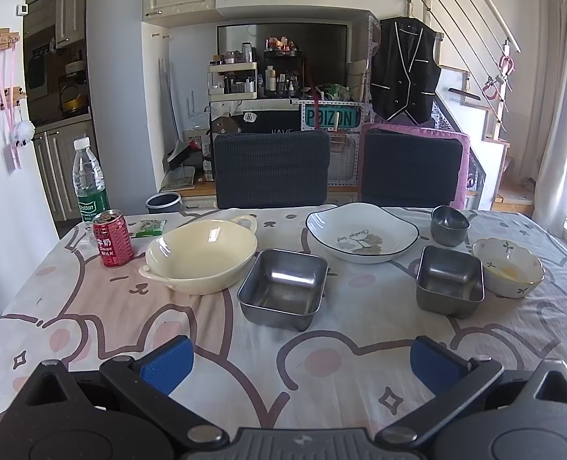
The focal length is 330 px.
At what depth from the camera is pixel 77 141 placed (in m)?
0.546

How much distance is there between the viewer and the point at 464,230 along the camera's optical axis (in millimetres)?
595

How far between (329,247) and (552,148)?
9.456ft

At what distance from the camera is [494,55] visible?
5.980 ft

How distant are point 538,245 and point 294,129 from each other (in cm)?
182.0

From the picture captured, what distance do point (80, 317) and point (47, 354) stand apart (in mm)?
88

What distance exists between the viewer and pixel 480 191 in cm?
234.2

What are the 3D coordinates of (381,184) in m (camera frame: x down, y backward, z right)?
(-0.179, -1.230, 0.376)

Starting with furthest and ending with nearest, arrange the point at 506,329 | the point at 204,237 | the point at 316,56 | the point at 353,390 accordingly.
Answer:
the point at 316,56, the point at 204,237, the point at 506,329, the point at 353,390

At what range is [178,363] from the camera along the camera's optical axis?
0.119 metres

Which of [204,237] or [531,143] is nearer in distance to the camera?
[204,237]

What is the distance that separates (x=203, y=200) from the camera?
231.7 cm

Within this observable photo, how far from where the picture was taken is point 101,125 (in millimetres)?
2026

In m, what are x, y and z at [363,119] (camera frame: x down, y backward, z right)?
(-0.757, -2.107, 0.528)

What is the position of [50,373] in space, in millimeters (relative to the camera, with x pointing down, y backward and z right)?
(40, -73, -71)

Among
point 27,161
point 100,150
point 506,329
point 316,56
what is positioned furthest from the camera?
point 316,56

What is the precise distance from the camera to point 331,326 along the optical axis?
1.428 feet

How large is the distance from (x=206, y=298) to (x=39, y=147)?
2555 mm

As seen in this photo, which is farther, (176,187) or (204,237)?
(176,187)

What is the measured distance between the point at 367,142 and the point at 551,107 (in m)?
2.529

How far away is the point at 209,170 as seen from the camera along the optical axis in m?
2.418

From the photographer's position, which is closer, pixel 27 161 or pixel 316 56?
pixel 27 161

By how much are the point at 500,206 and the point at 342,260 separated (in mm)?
2559
